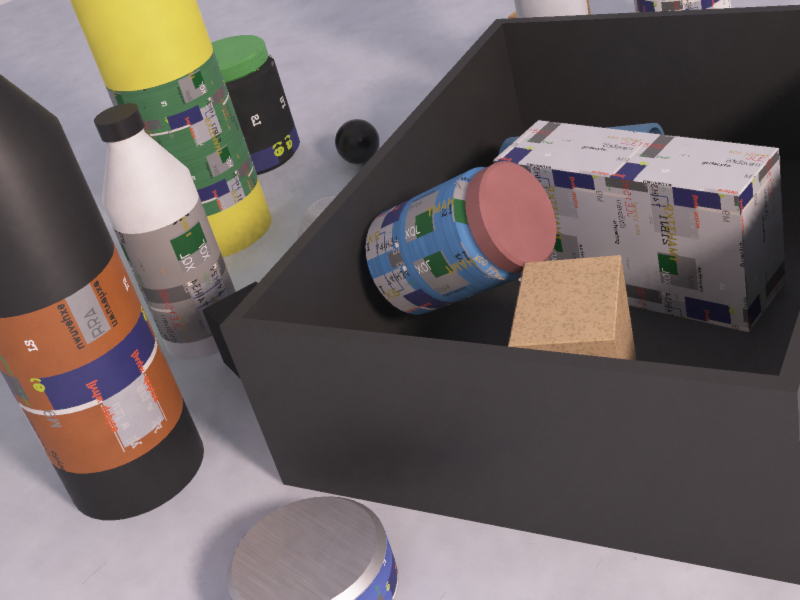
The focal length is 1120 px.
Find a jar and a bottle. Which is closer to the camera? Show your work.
Jar: at (461, 238), depth ≈ 63.8 cm
Bottle: at (162, 232), depth ≈ 74.5 cm
Comparison: 63.8 < 74.5
Closer: jar
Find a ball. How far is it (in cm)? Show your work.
Location: (357, 141)
Endpoints: (341, 156), (372, 125)
Span in the image = √((372 - 341)² + (156 - 125)²) = 44 px
Actual span ≈ 3.8 cm
Depth = focal length · actual span / span in the image = 1120 · 3.8 / 44 = 96.7 cm
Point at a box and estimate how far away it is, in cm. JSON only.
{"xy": [666, 215], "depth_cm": 66.5}
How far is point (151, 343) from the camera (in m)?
0.657
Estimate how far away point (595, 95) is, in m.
0.868
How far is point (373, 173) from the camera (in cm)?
71.5
